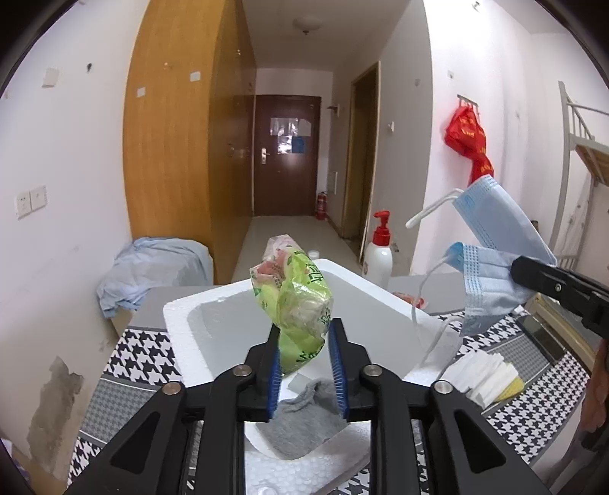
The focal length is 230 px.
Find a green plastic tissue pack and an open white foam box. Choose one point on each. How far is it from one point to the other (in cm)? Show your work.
Green plastic tissue pack: pixel (295, 300), depth ≈ 10.6 cm
Open white foam box: pixel (182, 316), depth ≈ 16.1 cm
Offset across the image ≈ 9.4 cm
Depth offset = 16.1 − 10.6 = 5.5 cm
Total distance = √(offset across the image² + depth offset²) = √(9.4² + 5.5²) = 10.9 cm
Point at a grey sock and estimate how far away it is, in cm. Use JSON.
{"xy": [304, 423], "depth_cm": 20.9}
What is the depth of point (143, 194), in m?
1.131
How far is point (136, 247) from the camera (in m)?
1.173
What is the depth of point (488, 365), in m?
0.259
